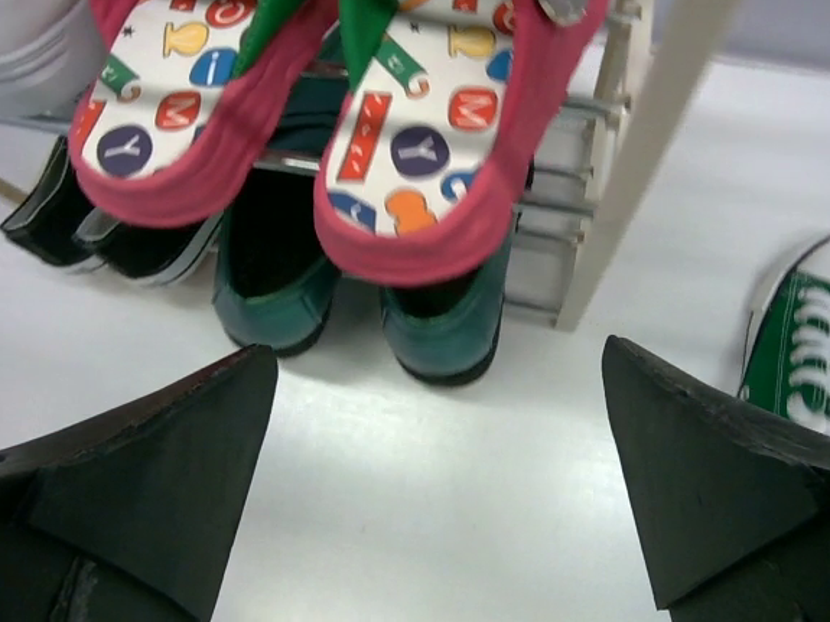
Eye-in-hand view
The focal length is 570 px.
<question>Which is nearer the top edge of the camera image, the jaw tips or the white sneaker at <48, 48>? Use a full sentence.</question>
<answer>The white sneaker at <48, 48> is nearer the top of the camera image than the jaw tips.</answer>
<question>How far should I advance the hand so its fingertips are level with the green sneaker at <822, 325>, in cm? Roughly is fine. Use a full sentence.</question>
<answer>The axial distance from the jaws to the green sneaker at <822, 325> is 13 cm.</answer>
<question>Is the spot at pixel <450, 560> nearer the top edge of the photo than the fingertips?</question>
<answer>Nope.</answer>
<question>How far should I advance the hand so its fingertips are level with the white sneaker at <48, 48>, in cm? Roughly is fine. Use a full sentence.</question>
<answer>The axial distance from the jaws to the white sneaker at <48, 48> is 18 cm.</answer>
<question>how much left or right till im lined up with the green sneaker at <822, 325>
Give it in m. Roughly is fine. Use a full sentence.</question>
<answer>Taken left-right from the claw, the green sneaker at <822, 325> is located 0.24 m to the right.</answer>
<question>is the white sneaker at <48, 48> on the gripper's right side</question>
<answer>Nope.</answer>
